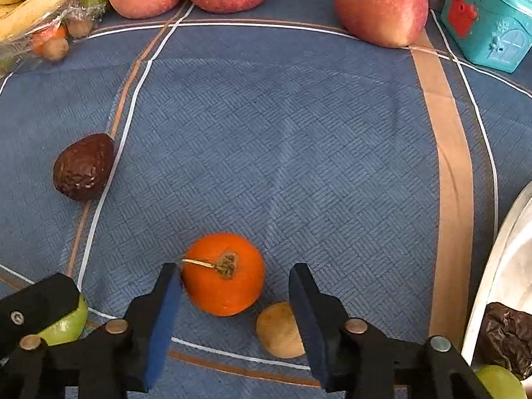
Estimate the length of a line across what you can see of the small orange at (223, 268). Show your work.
Real size ≈ 3.4 cm
Endpoints: (223, 233), (223, 315)
Apparent size = 315 - 233 = 82 px
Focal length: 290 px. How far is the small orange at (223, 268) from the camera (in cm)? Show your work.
Distance from the camera = focal length * real size / apparent size = 290 * 3.4 / 82 = 12.0 cm
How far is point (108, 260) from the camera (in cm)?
14.5
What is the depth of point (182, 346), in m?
0.12
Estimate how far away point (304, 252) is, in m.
0.13
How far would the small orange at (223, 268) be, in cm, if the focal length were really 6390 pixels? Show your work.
Distance from the camera = focal length * real size / apparent size = 6390 * 3.4 / 82 = 265.0 cm
